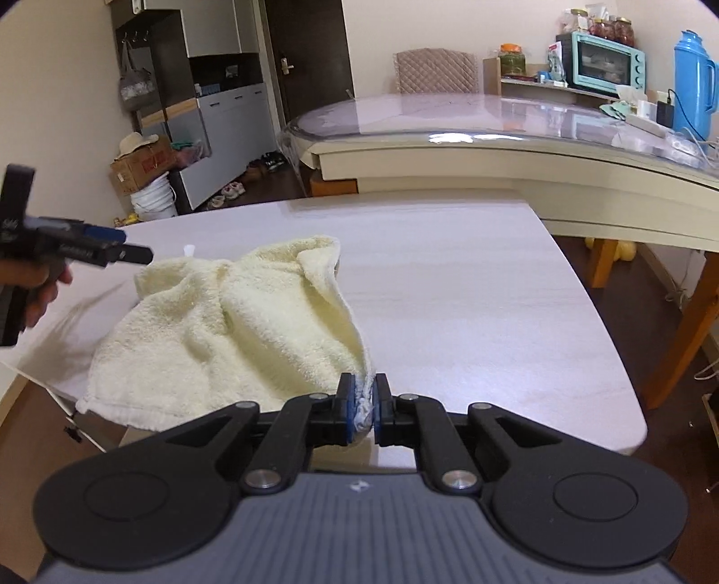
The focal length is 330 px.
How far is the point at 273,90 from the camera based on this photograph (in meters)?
2.876

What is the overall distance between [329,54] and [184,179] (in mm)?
1941

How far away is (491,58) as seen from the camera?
1184mm

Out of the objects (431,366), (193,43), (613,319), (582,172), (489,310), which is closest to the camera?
(431,366)

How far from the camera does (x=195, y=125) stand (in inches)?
80.48

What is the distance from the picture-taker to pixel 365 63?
4.911 feet

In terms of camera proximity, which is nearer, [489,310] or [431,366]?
[431,366]

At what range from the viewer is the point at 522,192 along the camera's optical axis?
16.70 inches

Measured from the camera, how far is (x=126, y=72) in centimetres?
145.6

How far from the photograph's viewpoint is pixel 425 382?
0.664ft

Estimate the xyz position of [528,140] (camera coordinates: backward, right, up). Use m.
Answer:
(-0.364, 0.223, 0.220)

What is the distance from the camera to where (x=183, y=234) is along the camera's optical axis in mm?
455

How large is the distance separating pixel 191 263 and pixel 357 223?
19.7 cm

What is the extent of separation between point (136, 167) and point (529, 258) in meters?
2.198

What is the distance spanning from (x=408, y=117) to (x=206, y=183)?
2250mm

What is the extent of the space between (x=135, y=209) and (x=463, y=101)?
210.2cm

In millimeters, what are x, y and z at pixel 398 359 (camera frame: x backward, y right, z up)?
(-220, 25, -36)

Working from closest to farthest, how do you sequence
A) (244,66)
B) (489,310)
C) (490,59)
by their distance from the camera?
(489,310) → (490,59) → (244,66)

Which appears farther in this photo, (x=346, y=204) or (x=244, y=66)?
(x=244, y=66)

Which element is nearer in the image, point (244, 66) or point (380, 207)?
point (380, 207)

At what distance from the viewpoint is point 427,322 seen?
24.4 centimetres

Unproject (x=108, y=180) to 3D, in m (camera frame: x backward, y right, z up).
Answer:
(-1.625, -1.680, 0.827)

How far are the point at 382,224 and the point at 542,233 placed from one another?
0.186m
